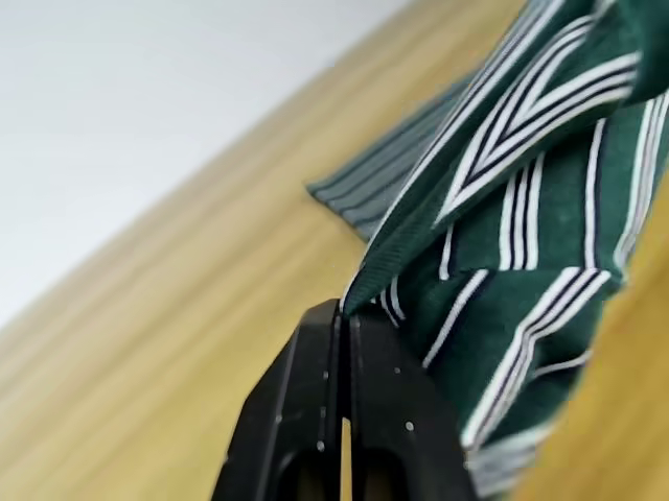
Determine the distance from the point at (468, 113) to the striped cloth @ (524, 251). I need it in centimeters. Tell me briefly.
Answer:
As the crow flies, the point at (468, 113) to the striped cloth @ (524, 251) is 4.0 cm.
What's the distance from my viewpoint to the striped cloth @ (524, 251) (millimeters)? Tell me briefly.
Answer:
From the lens, the striped cloth @ (524, 251) is about 89 mm away.
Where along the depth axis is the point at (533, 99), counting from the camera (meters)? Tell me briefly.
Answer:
The point at (533, 99) sits 0.074 m from the camera.
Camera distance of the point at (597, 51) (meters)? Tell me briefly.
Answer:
Looking through the camera, the point at (597, 51) is about 0.069 m away.
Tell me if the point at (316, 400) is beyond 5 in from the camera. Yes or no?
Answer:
No
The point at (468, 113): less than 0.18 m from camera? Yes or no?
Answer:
Yes
